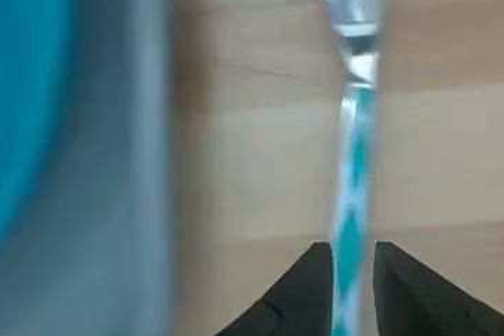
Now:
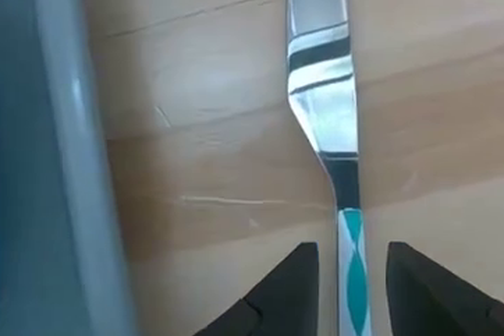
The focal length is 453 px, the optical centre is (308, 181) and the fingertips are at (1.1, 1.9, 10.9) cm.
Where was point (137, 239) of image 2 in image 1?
[182, 97]
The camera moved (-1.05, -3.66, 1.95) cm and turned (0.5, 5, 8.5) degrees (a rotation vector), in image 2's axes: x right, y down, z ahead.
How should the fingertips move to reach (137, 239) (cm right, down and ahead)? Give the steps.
Same point in image 1: (182, 97)
Lens distortion: small
With the camera's turn undone = (182, 97) rotated by (-0.5, -5, -8.5) degrees = (127, 122)
Parallax in y = 122 - 239 = -117 px
Pixels from centre = 122 - 181 = -59 px
Depth = (focal length * move down - pixels from centre * move ahead) / parallax = (453 * (-3.66) - (-59) * 1.95) / (-117) = (-1657.98 - (-115.05)) / (-117) = -1542.93 / (-117) = 13.2 cm
Right of the camera = (x - centre x) * depth / focal length = (137 - 308) * 13.2 / 453 = -5.0 cm
Down from the camera = (y - centre y) * depth / focal length = (239 - 181) * 13.2 / 453 = 1.7 cm
From the fingertips = (right, down, depth) - fingertips = (-5.0, 1.7, 13.2) - (1.1, 1.9, 10.9) = (-6.1, -0.2, 2.3) cm
Would closing now pinch that exact spot? no
